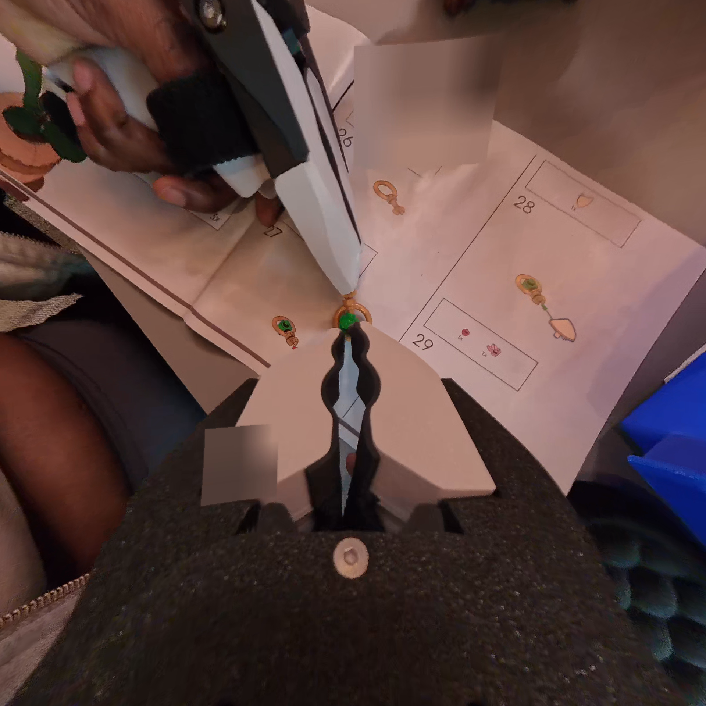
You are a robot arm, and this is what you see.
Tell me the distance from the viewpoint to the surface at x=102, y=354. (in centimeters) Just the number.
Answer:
20.1
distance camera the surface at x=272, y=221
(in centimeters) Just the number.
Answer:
15.3
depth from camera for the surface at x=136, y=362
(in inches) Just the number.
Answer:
8.0
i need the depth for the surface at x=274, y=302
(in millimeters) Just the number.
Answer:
152
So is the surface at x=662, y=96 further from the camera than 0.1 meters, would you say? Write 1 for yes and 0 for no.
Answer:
1
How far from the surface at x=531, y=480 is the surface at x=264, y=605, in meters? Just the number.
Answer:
0.057
